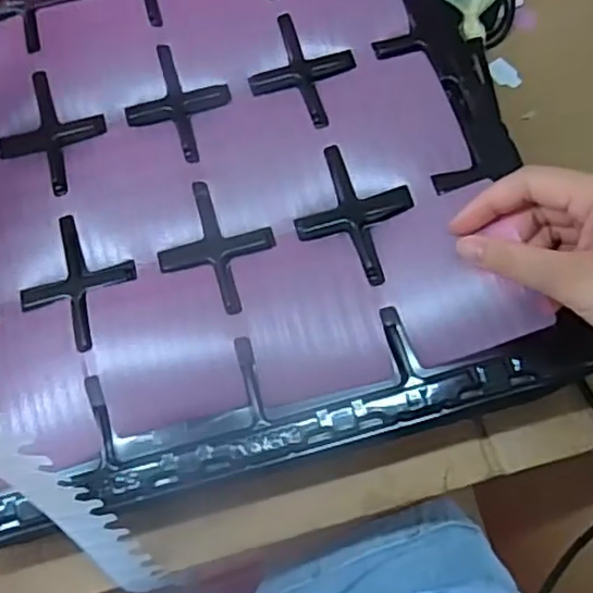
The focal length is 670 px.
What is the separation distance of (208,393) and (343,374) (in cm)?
7.3

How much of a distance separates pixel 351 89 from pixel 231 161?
8.9 cm

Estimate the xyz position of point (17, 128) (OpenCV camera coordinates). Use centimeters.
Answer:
(-17.6, -10.6, 40.6)

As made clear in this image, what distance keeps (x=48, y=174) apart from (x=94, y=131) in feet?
0.132

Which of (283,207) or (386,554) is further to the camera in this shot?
(386,554)

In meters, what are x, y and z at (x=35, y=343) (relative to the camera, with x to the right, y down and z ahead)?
(-0.143, 0.025, 0.361)

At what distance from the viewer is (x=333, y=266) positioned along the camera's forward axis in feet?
1.263

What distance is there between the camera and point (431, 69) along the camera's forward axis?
1.370 feet

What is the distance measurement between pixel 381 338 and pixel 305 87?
6.55 inches

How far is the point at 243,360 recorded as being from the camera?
0.358 m

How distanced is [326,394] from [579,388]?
0.615 ft

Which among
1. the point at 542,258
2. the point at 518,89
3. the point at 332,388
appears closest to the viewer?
the point at 542,258

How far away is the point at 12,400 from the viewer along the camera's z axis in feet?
1.144

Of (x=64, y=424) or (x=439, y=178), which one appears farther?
(x=439, y=178)

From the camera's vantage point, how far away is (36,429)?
34.6 cm

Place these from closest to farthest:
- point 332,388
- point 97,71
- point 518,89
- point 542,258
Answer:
point 542,258, point 332,388, point 97,71, point 518,89

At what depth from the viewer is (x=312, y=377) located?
14.36 inches

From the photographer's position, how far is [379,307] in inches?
14.88

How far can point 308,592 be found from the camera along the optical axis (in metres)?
0.541

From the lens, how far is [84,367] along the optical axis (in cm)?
35.1

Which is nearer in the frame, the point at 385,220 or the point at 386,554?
the point at 385,220

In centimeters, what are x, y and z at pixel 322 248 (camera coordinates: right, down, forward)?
(1.4, -2.8, 38.9)

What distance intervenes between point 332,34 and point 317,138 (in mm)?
79
